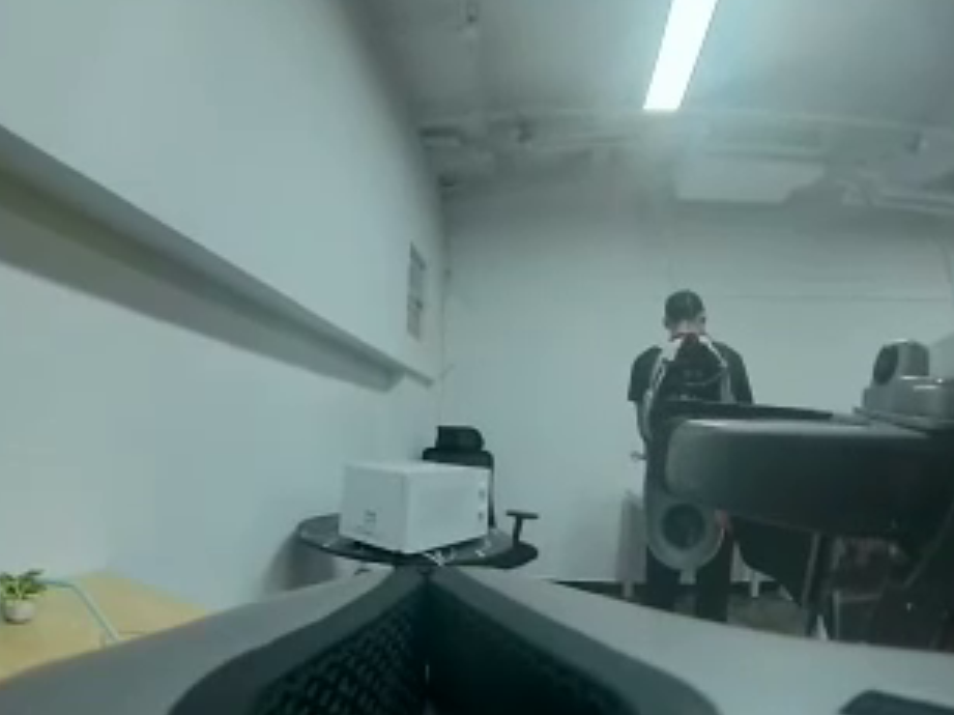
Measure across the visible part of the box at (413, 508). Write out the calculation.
True span ≈ 48.3 cm
Edge pixels: (343, 508), (486, 508)
Span in the image = 486 - 343 = 143 px
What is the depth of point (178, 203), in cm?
91.9
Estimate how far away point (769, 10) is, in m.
1.75
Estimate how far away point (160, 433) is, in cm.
106.8
